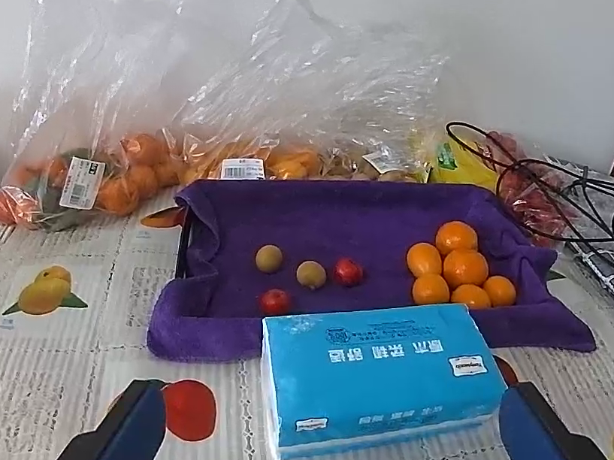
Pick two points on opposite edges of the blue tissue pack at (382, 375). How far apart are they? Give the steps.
Real span: about 9.0 cm
Edges: (375, 309), (389, 440)
Span in pixels = sqrt((389 - 375)^2 + (440 - 309)^2) = 132 px
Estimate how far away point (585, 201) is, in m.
0.545
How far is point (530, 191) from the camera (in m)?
0.533
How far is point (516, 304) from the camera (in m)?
0.419
